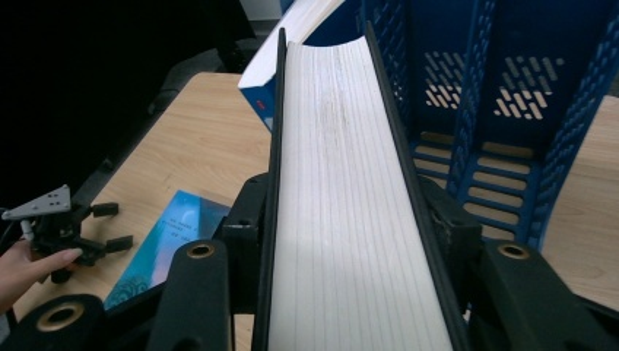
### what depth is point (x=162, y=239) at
18.5 in.

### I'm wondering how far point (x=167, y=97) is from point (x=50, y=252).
63.4 in.

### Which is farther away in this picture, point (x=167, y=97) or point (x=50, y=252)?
Point (x=167, y=97).

